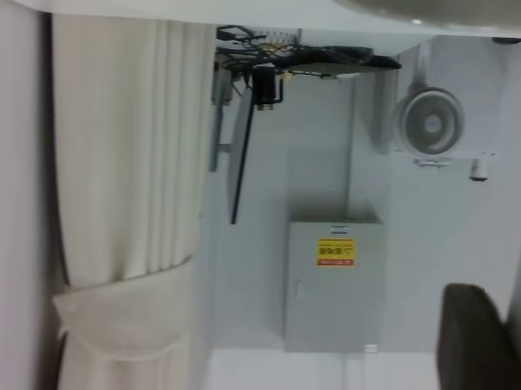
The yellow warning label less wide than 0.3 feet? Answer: Nope
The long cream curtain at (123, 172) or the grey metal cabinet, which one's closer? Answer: long cream curtain
